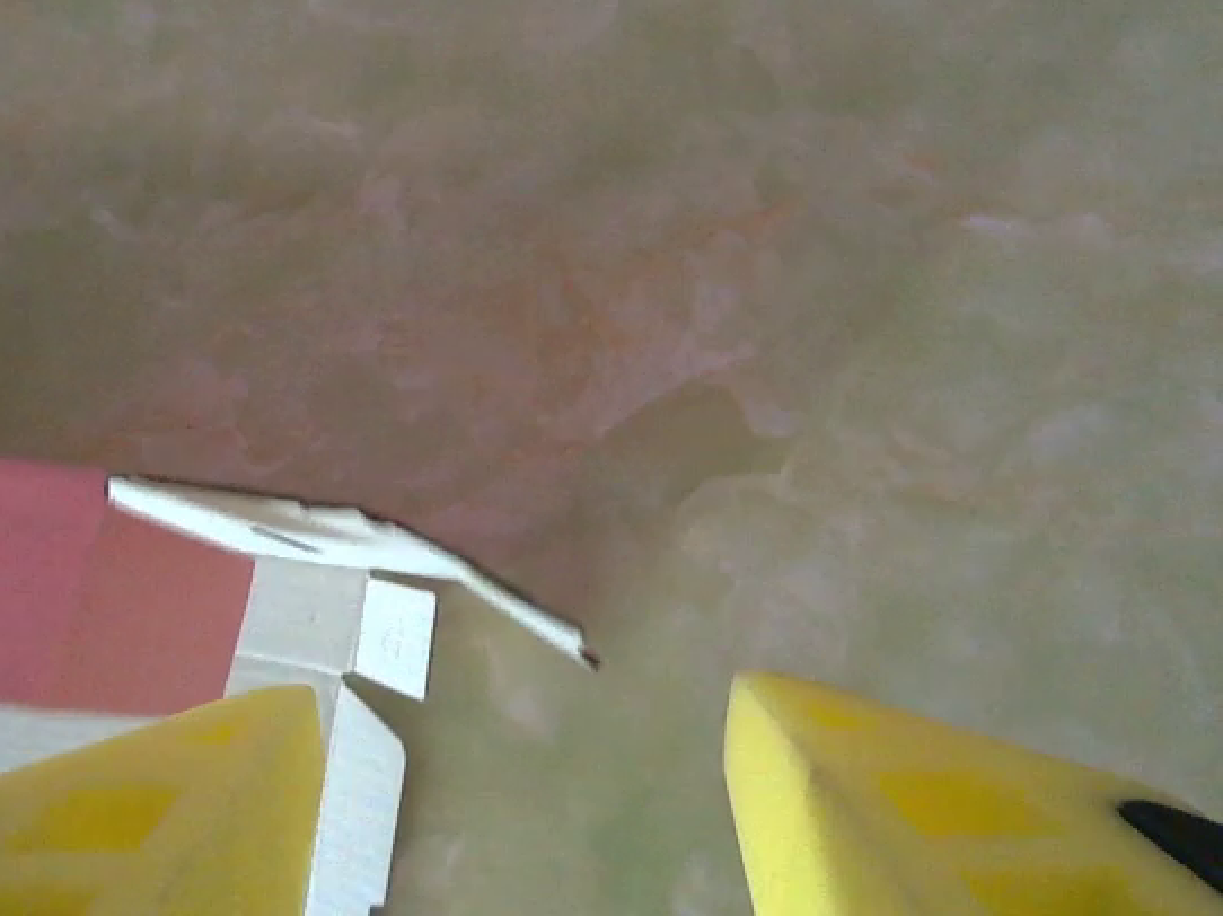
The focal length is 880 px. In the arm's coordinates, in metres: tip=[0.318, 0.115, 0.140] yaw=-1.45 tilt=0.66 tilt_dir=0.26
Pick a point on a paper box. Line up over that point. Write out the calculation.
Paper box: pixel (5, 578)
Where the gripper would land: (580, 632)
Gap right in the picture ≈ -0.060 m
Gap up in the picture ≈ 0.016 m
Picture right, in the arm's axes = (cos(yaw), sin(yaw)) = (cos(-1.45), sin(-1.45)) = (0.121, -0.993)
Picture up, in the arm's axes = (-sin(yaw), cos(yaw)) = (0.993, 0.121)
Move = gap right × picture right + gap up × picture up = -0.060 × (0.121, -0.993) + 0.016 × (0.993, 0.121) = (0.009, 0.062) m
New position = tip + move = (0.318, 0.115) + (0.009, 0.062) = (0.327, 0.177) m
Distance to move = √(0.009² + 0.062²) = 0.063 m
Lined up already (within 0.02 m)? 0.063 ≥ 0.02, so no
